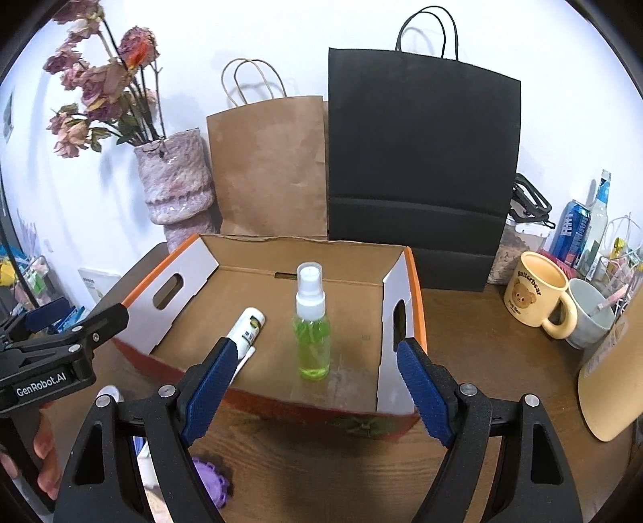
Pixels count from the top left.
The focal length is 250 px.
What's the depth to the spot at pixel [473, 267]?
31.1 cm.

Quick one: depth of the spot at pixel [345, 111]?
24.2 cm.

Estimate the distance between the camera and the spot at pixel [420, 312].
21.0 cm.

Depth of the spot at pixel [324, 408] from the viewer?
14.6 cm.

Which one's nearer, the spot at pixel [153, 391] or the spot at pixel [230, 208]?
The spot at pixel [153, 391].

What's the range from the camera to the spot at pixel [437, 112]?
21.8 cm.

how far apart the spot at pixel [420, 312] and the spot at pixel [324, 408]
12.2 cm.

